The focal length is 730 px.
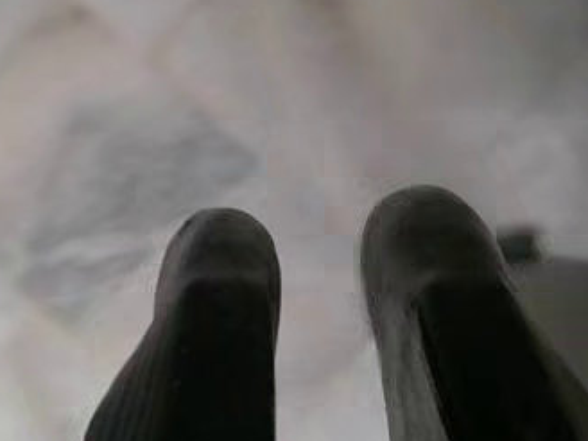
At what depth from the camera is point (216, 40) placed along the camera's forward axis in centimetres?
64.0

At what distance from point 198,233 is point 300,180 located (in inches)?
21.73

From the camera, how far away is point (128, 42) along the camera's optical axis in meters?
0.654

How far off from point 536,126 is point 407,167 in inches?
4.34

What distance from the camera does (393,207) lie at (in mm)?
98

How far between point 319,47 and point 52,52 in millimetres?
252

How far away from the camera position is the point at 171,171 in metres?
0.656

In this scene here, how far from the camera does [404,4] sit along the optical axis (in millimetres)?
613

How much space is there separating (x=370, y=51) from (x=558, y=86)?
6.18 inches

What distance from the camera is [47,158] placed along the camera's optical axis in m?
0.679

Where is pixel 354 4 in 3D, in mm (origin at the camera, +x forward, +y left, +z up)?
(620, -51, 184)

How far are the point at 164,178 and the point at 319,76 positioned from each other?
167 millimetres

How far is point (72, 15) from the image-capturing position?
66.5cm

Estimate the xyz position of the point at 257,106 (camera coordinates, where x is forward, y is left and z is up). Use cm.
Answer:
(63.9, 3.3, 10.0)

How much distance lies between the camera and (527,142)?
60.9cm

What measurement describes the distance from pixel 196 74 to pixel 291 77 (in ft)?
0.281

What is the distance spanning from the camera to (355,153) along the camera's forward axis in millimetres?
630

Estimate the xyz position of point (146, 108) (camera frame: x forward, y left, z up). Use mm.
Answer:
(655, 134, 101)
